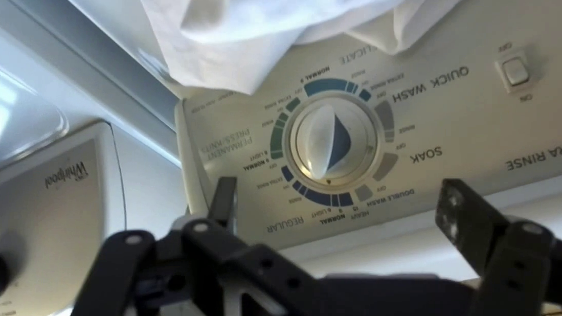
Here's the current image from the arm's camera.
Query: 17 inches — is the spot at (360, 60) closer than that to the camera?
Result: yes
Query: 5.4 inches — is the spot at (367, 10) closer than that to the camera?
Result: no
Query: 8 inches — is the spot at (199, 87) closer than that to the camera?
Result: no
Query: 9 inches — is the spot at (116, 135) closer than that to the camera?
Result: no
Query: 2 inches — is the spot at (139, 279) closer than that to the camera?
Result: no
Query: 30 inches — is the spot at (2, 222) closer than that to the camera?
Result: yes
